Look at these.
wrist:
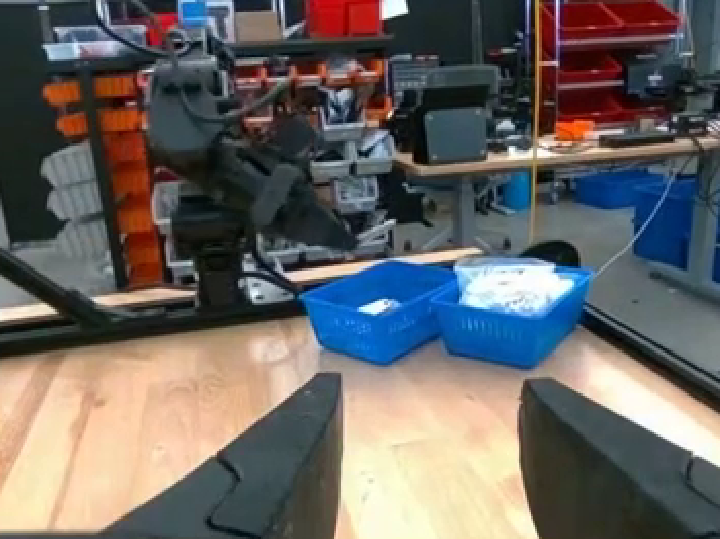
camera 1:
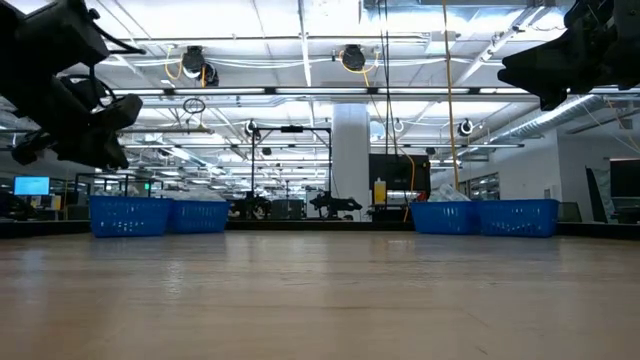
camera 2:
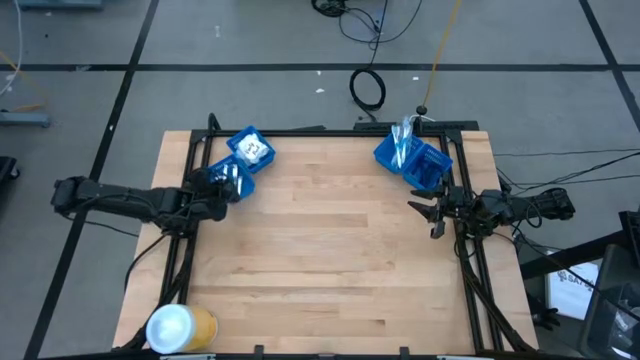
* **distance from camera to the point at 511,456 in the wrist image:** 47 centimetres
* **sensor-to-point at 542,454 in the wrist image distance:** 9 centimetres
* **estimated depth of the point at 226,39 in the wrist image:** 237 centimetres
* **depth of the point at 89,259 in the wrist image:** 281 centimetres
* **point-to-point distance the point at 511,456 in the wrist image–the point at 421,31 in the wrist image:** 487 centimetres
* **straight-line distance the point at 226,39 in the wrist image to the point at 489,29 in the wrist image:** 321 centimetres
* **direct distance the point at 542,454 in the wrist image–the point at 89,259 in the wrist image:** 296 centimetres
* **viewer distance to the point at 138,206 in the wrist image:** 266 centimetres
